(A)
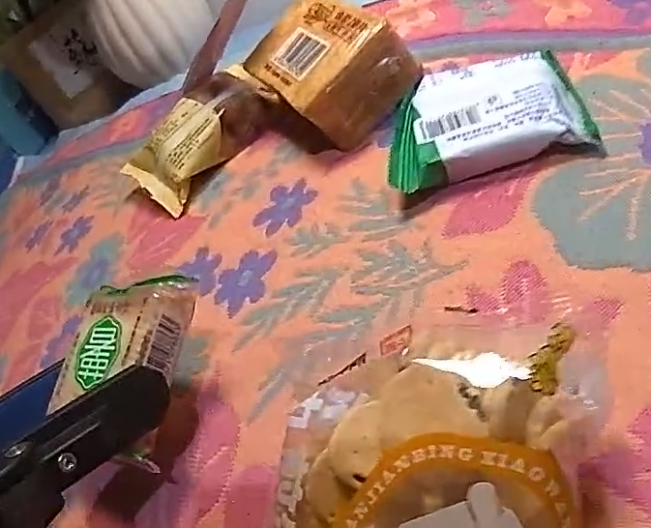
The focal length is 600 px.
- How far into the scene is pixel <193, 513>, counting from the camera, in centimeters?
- Around 16.6 centimetres.
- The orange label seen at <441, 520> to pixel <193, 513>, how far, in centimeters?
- Around 10.1 centimetres.
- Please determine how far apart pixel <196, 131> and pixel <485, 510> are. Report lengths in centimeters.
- Around 25.0 centimetres.
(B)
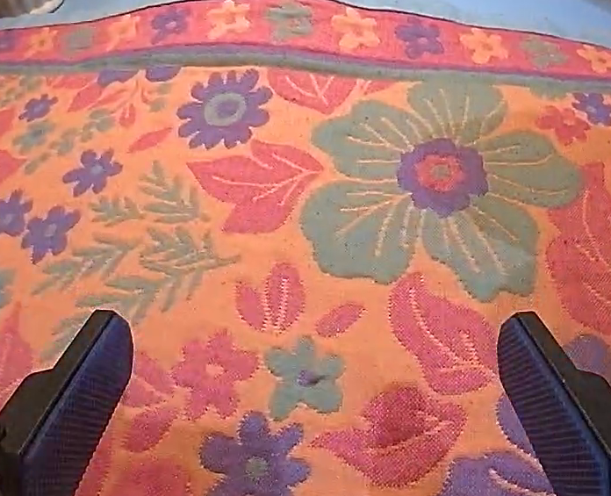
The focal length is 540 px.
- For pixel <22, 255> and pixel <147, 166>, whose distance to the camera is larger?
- Pixel <147, 166>.
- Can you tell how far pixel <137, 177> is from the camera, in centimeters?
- Around 23.9 centimetres.
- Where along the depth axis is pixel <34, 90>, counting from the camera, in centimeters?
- Around 29.9 centimetres.
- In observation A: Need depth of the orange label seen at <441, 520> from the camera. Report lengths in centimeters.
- Around 9.1 centimetres.
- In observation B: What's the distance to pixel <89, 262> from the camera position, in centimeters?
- Around 20.7 centimetres.
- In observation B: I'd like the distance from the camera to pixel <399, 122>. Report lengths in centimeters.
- Around 25.0 centimetres.
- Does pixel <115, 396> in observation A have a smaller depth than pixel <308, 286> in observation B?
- Yes.
